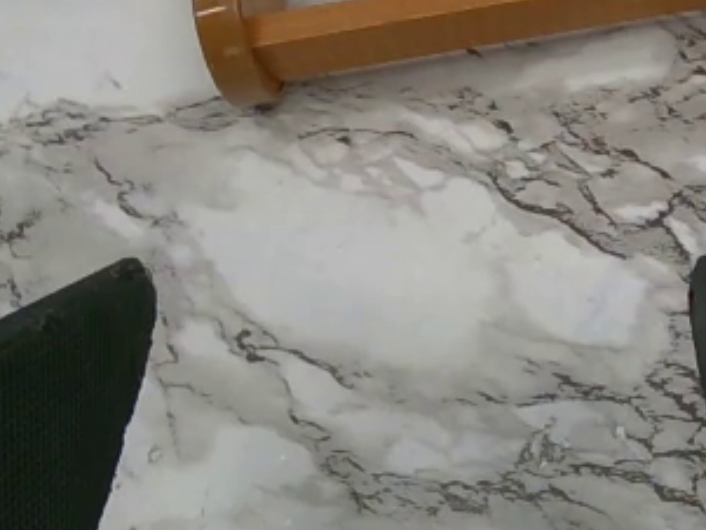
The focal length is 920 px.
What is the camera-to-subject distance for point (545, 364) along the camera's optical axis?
195 mm

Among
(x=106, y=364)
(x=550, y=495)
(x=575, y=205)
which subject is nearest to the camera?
(x=106, y=364)

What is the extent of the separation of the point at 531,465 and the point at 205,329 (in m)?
0.081

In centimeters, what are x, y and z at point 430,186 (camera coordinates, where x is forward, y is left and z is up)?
(22.1, -1.9, 1.9)

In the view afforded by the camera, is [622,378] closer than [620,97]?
Yes

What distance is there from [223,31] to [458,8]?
0.177 feet

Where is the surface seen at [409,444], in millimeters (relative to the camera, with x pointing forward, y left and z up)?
(196, -12, -37)

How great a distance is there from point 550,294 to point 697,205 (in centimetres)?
4.0

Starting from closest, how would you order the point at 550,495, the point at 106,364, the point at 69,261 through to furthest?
the point at 106,364 < the point at 550,495 < the point at 69,261

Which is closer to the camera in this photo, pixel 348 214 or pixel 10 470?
pixel 10 470

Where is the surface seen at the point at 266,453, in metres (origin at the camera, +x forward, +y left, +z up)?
(0.203, 0.018, -0.039)

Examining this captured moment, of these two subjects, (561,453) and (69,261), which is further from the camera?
(69,261)

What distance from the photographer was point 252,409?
8.20 inches

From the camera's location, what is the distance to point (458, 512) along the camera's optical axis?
0.614 ft

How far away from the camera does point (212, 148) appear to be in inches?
9.53

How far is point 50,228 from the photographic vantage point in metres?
0.244

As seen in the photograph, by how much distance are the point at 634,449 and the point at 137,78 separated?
0.540 feet

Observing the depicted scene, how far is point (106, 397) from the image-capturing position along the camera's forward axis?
13.7cm

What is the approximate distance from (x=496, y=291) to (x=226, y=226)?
6.9 cm

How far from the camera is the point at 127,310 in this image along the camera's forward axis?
14.5cm

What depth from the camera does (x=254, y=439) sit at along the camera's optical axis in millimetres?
205

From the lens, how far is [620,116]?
8.50 inches

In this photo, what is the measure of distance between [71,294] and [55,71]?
0.158 meters
